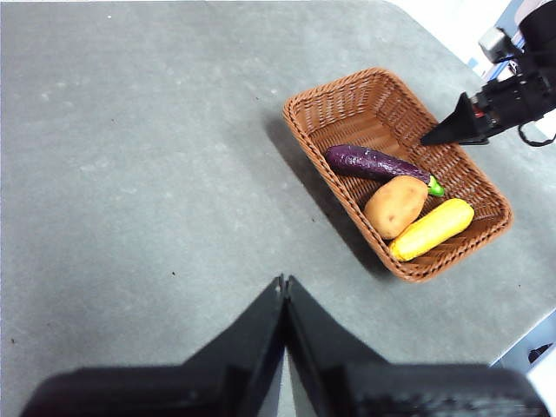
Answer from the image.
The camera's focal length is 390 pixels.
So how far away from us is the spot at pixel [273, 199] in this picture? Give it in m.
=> 0.513 meters
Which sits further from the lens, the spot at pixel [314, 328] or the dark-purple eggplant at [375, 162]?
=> the dark-purple eggplant at [375, 162]
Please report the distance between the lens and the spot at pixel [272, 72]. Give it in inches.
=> 27.2 inches
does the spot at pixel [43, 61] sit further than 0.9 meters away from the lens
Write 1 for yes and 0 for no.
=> 0
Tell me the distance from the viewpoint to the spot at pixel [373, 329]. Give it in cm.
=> 44.2 centimeters
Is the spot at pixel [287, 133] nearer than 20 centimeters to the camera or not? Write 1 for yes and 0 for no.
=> 0
